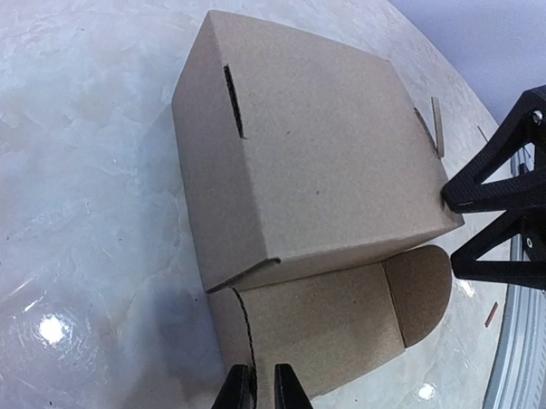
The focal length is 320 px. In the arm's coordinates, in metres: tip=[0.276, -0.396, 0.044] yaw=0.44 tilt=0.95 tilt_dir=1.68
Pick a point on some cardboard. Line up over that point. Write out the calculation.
Cardboard: pixel (313, 172)
Going straight down, the gripper lands at: (226, 370)
Gap right in the picture ~ 0.008 m
Gap up in the picture ~ 0.061 m
Picture right, in the arm's axes = (cos(yaw), sin(yaw)) = (cos(0.44), sin(0.44)) = (0.905, 0.426)
Picture up, in the arm's axes = (-sin(yaw), cos(yaw)) = (-0.426, 0.905)
Move = gap right * picture right + gap up * picture up = 0.008 * (0.905, 0.426) + 0.061 * (-0.426, 0.905) = (-0.019, 0.059) m
Target = tip + move = (0.276, -0.396) + (-0.019, 0.059) = (0.257, -0.337) m
Distance to move = sqrt((-0.019)**2 + 0.059**2) = 0.062 m
Lined up already (within 0.02 m)? 0.062 >= 0.02, so no
